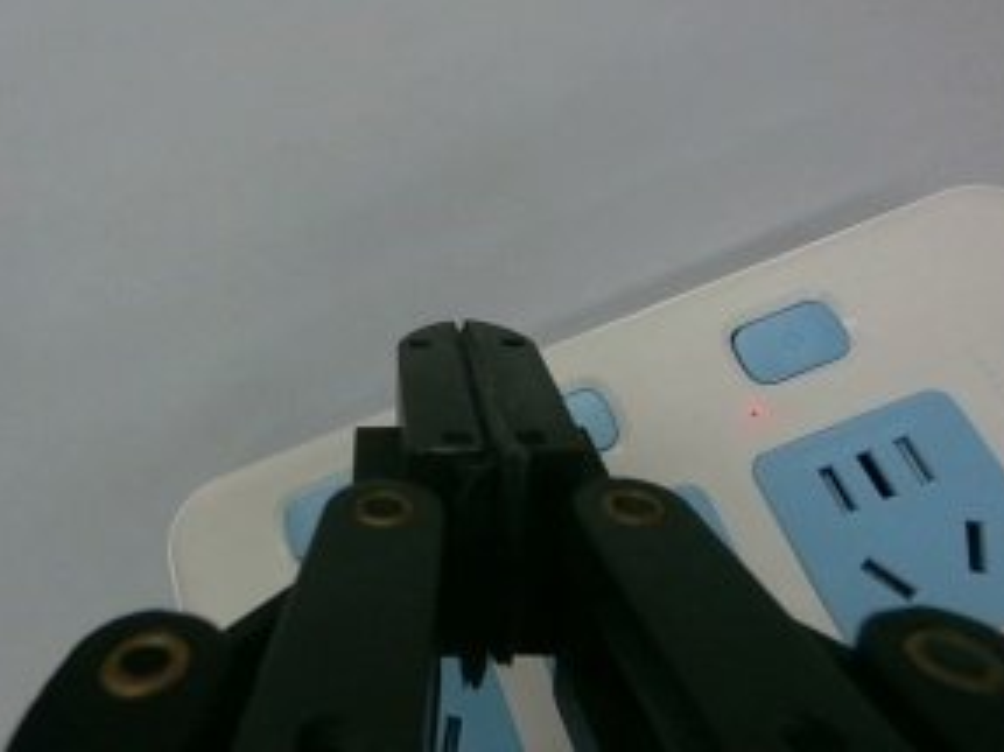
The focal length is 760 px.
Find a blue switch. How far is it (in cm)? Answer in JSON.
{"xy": [792, 341], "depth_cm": 13.8}
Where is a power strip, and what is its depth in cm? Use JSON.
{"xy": [918, 369], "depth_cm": 13.2}
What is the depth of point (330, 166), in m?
0.208
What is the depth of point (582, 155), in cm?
19.5
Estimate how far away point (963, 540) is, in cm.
12.1
